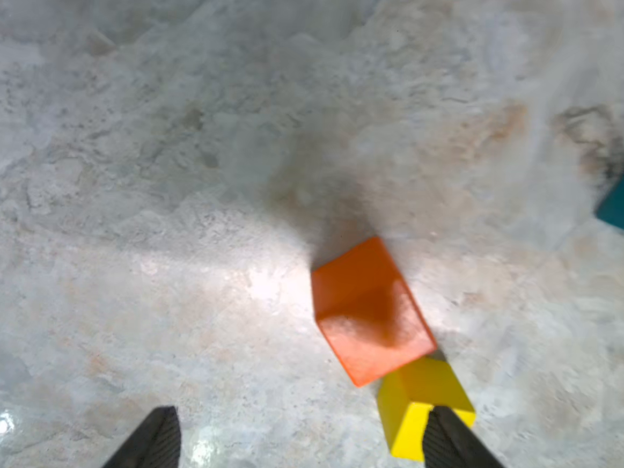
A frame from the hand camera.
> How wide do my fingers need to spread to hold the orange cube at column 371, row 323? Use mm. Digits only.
28
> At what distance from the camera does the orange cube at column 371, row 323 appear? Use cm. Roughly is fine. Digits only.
11
